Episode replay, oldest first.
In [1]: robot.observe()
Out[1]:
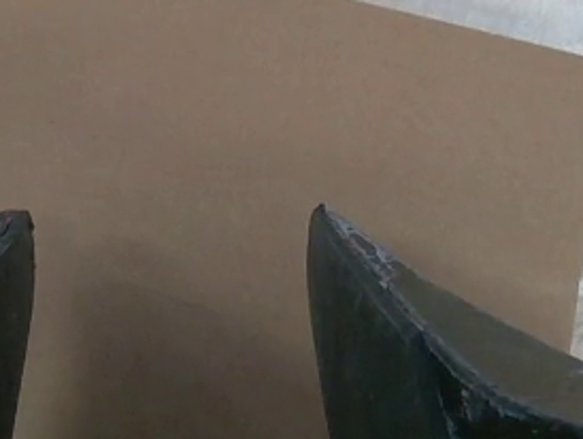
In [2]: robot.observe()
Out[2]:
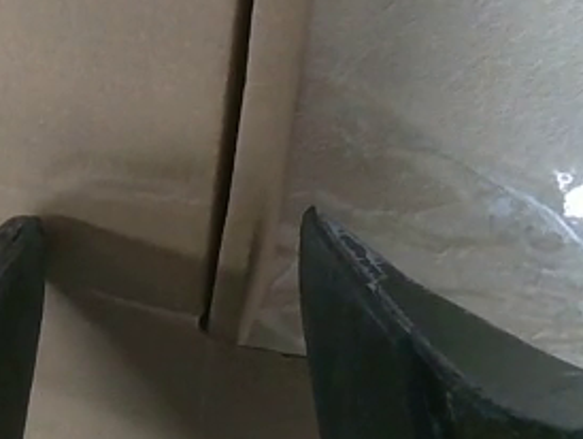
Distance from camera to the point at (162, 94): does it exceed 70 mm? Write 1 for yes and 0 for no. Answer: 1
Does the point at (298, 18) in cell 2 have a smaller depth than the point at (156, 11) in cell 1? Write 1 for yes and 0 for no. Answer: 1
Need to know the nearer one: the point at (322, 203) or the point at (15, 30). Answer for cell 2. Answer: point at (15, 30)
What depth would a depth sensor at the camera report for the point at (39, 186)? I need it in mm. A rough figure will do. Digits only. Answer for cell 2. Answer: 140
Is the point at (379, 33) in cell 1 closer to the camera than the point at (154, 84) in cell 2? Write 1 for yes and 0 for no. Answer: 0
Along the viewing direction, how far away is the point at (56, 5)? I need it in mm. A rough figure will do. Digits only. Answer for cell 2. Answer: 128
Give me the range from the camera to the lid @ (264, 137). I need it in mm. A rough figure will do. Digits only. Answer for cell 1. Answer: 184
